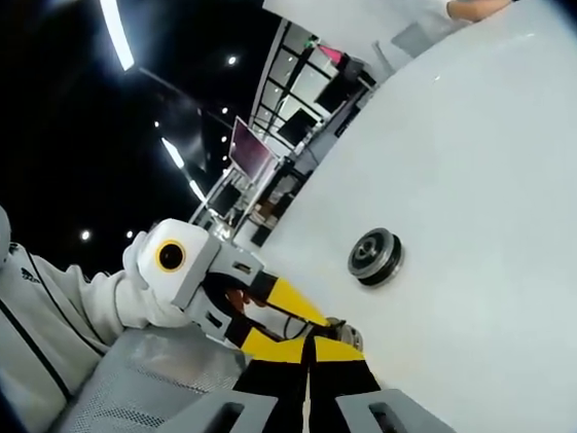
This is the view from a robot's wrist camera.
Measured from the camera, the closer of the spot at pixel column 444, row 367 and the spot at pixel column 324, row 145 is the spot at pixel column 444, row 367.
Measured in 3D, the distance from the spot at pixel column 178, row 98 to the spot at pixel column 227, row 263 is 65.6 cm.
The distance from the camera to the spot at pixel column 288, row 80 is 330.4 cm.
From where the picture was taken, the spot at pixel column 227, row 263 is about 18.8 cm away.
